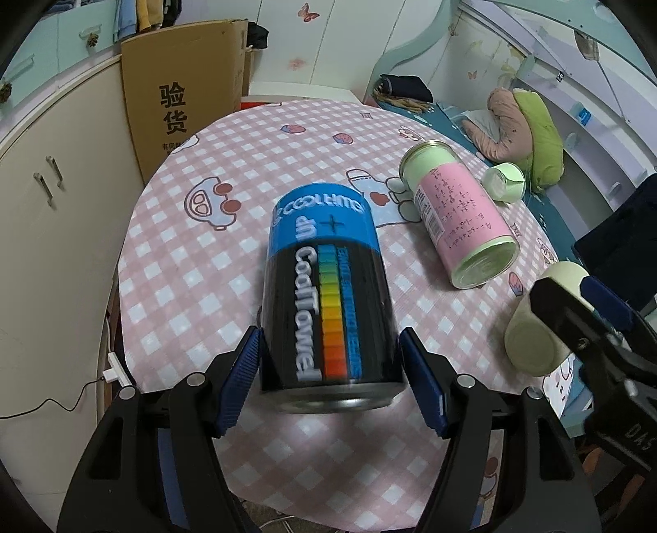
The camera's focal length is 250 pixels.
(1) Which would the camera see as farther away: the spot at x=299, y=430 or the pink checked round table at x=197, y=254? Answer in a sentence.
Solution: When the spot at x=299, y=430 and the pink checked round table at x=197, y=254 are compared by camera distance, the farther is the pink checked round table at x=197, y=254.
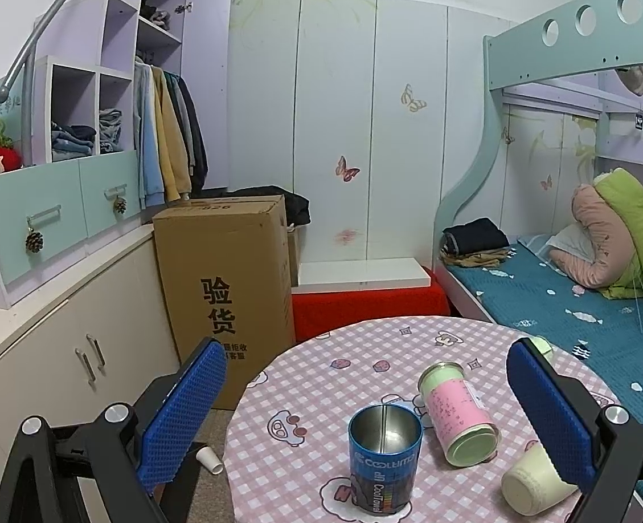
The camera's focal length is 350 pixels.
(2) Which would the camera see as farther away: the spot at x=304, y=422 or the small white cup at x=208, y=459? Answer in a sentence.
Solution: When the spot at x=304, y=422 and the small white cup at x=208, y=459 are compared by camera distance, the farther is the small white cup at x=208, y=459.
